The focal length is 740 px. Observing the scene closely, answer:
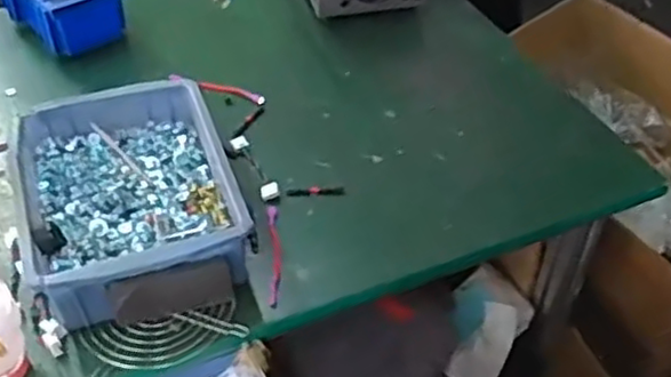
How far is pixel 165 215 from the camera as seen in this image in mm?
681

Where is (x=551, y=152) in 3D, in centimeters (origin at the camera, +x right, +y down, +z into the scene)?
(23.0, -3.7, 78.5)

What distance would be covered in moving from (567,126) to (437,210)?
0.183 metres

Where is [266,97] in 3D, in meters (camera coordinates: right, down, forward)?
(-0.080, -0.105, 0.880)

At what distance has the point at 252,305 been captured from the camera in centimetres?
66.0

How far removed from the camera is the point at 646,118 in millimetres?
1264

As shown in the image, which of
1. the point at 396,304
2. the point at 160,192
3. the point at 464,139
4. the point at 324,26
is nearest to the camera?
the point at 160,192

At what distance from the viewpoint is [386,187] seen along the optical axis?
2.556 ft

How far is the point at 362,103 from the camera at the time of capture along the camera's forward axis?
0.878 meters

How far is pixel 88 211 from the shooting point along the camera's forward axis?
678 millimetres

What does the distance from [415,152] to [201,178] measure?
0.239 m

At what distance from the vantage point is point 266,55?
0.944 meters

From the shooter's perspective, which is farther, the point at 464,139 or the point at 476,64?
the point at 476,64

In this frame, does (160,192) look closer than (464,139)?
Yes

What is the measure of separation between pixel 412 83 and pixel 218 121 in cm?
23.9

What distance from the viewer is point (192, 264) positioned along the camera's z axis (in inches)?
24.67

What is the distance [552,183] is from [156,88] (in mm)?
423

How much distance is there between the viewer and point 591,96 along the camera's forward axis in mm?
1272

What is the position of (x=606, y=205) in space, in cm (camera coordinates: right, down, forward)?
(28.4, 1.8, 76.7)

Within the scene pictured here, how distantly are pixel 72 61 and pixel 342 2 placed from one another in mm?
350

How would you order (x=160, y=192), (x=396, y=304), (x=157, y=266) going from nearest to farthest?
1. (x=157, y=266)
2. (x=160, y=192)
3. (x=396, y=304)

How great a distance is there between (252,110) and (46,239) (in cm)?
30.7

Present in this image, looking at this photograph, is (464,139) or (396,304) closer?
(464,139)
